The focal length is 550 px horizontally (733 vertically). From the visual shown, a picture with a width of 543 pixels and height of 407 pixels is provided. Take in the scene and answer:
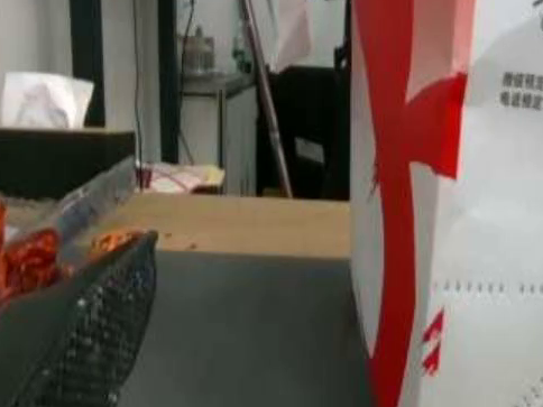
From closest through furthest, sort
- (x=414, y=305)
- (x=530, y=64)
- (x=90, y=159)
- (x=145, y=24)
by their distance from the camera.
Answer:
(x=530, y=64) → (x=414, y=305) → (x=90, y=159) → (x=145, y=24)

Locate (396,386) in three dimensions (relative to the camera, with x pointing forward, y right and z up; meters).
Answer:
(0.264, 0.063, -0.068)

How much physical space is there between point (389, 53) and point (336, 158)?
89.91 inches

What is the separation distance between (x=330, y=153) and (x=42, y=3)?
6.035ft

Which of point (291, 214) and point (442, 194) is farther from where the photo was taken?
point (291, 214)

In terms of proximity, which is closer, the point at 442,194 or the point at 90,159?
the point at 442,194

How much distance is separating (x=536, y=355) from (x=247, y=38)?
2677 mm

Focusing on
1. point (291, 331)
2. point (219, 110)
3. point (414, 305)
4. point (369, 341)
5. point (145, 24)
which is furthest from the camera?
point (219, 110)

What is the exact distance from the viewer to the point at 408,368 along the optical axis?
247mm

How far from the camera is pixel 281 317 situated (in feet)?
1.565

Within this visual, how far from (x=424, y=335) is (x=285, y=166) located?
2542 mm

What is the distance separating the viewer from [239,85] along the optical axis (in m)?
2.282

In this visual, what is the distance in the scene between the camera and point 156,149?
154.6 cm

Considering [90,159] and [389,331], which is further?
[90,159]

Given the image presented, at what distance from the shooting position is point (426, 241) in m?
0.227

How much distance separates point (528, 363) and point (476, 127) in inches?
3.26

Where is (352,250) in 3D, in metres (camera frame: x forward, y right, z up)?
(0.391, 0.060, -0.026)

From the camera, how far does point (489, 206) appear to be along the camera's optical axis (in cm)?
21.7

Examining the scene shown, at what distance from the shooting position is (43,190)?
781mm

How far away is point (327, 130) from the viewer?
2.757 metres

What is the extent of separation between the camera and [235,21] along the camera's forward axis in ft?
9.393

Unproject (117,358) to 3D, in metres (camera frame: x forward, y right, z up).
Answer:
(0.105, -0.028, -0.022)

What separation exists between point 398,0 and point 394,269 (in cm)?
10.0
